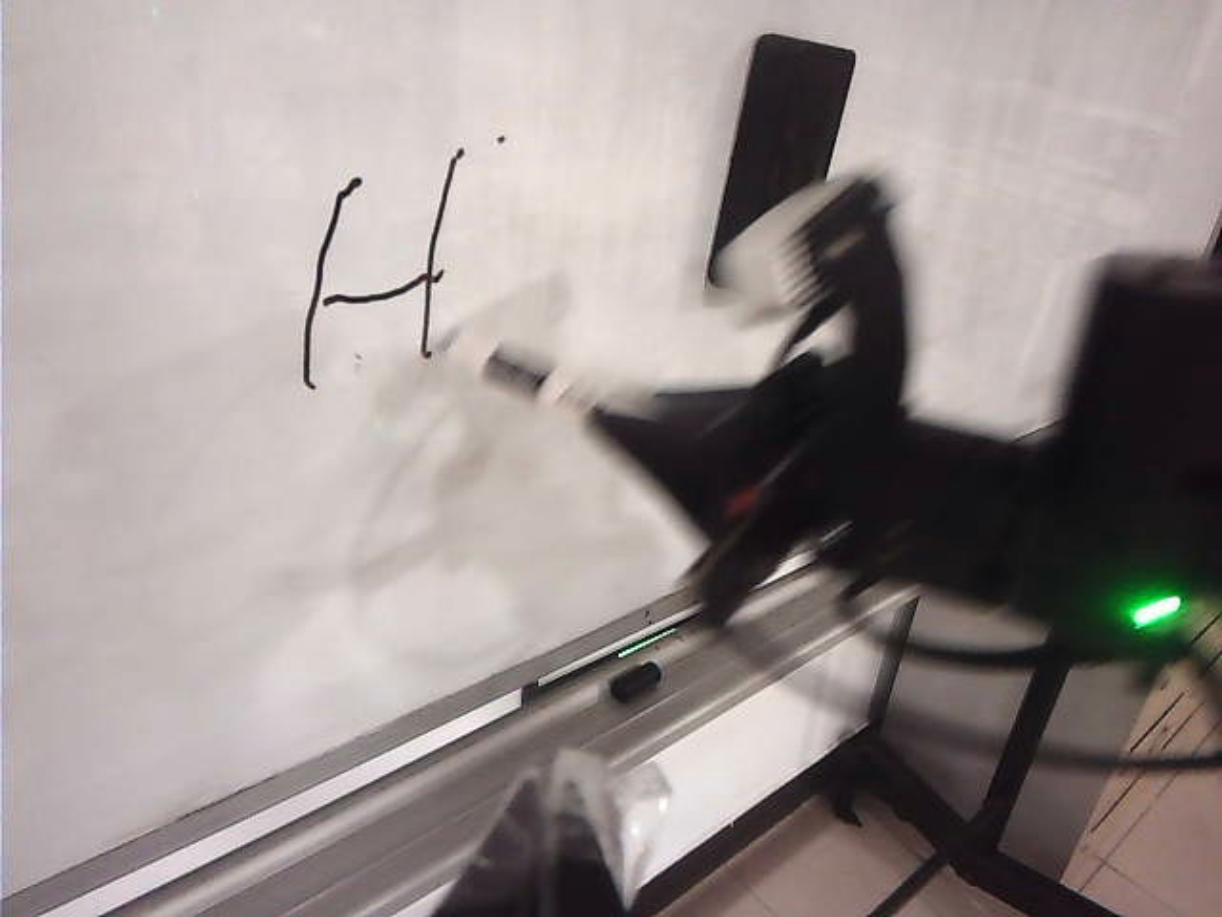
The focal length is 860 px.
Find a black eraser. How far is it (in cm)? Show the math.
Pixel: (642, 677)
Edges: (611, 694), (659, 670)
Span in the image = √((659 − 611)² + (694 − 670)²) = 54 px
Physical span ≈ 3.6 cm
Depth = focal length × physical span / span in the image = 860 × 3.6 / 54 = 57.3 cm
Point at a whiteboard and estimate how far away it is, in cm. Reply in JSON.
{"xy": [256, 564], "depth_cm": 36.0}
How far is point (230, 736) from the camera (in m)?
0.391
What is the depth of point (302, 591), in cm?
38.1
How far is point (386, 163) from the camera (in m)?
0.321
